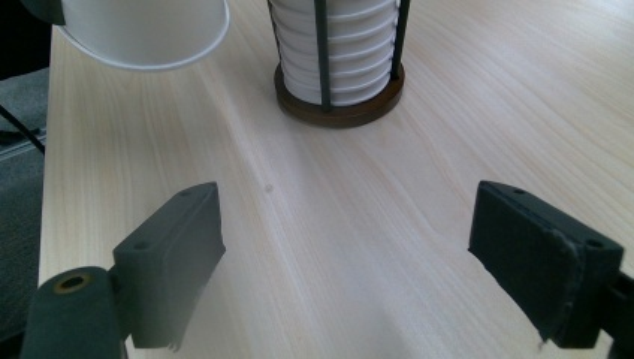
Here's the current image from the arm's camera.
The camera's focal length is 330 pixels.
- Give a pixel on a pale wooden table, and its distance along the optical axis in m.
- (x=359, y=225), 0.20 m
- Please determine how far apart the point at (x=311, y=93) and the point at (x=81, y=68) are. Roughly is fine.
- That's roughly 0.25 m.
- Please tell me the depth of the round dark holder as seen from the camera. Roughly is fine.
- Approximately 0.24 m.
